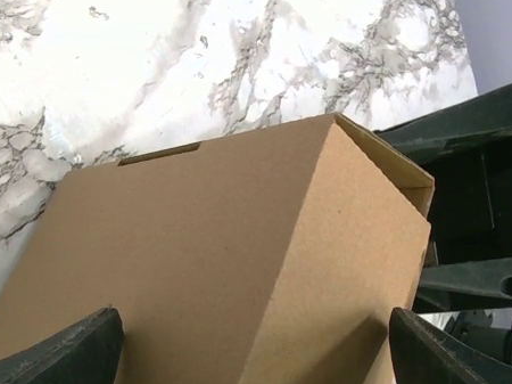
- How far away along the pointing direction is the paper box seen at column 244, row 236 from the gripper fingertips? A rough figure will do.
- 1 centimetre
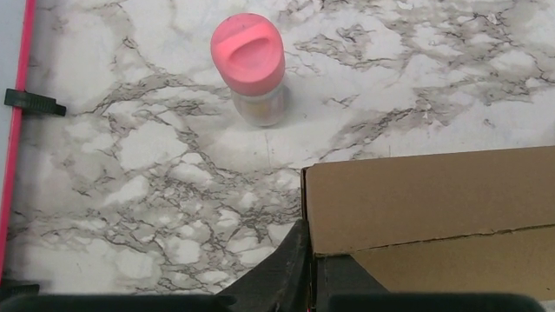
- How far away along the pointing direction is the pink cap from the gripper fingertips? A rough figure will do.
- 11 centimetres
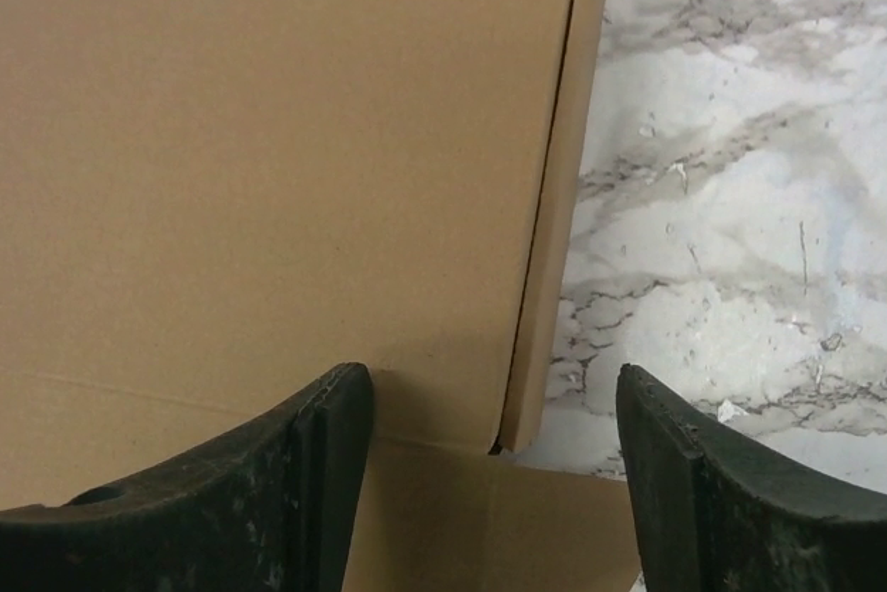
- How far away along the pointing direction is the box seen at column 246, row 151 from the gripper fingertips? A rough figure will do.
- 6 centimetres
